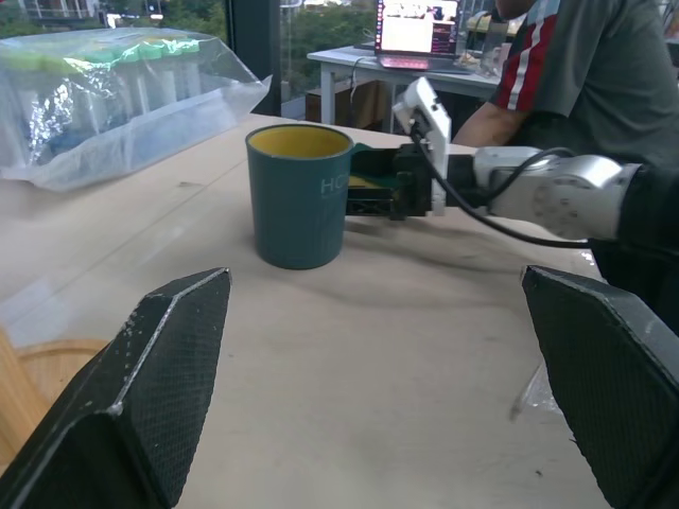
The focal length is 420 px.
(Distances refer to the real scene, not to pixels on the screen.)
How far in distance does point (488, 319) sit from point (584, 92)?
2.504ft

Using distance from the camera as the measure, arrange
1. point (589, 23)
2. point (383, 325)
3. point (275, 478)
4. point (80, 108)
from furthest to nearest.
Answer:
point (589, 23), point (80, 108), point (383, 325), point (275, 478)

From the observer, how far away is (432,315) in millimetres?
296

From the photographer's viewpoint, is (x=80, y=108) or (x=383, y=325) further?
(x=80, y=108)

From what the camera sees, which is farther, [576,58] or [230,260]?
[576,58]

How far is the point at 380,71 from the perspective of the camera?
115.9cm

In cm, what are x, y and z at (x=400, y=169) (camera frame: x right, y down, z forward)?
(5.1, -7.4, 35.4)

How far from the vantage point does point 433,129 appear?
32.4cm

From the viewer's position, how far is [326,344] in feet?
0.875

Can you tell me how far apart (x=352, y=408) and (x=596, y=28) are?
0.888m

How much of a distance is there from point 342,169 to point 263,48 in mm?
748

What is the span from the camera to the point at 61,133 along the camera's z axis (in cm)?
38.6

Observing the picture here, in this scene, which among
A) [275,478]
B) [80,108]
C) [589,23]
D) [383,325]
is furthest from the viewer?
[589,23]

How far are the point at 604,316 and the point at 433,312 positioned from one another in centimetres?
23.0

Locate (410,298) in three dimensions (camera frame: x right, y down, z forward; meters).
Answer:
(0.052, 0.031, 0.310)

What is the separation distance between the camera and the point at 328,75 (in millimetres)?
1228

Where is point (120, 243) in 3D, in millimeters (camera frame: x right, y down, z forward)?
(-184, -11, 351)

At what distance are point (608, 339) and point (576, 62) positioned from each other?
922 millimetres

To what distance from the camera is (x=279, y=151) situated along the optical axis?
33.9 centimetres

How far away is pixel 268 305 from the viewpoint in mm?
294

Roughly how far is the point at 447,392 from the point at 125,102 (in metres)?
0.430

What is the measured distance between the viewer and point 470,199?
354 millimetres

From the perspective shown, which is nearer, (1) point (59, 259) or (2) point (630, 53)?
(1) point (59, 259)
